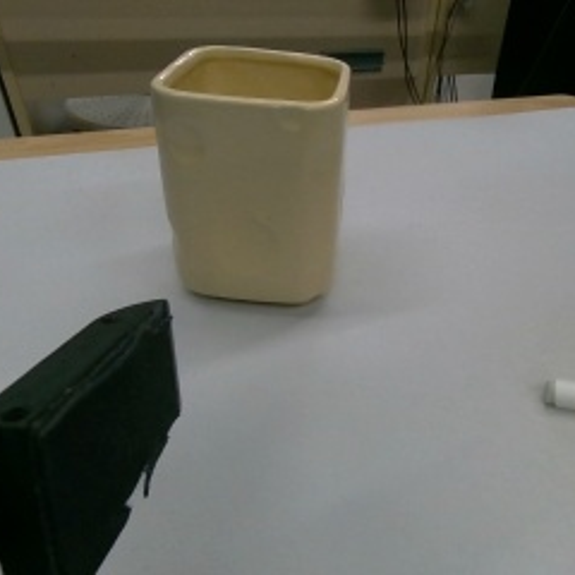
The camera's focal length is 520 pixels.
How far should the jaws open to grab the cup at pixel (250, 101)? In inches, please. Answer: About 3.2 in, judging by the image.
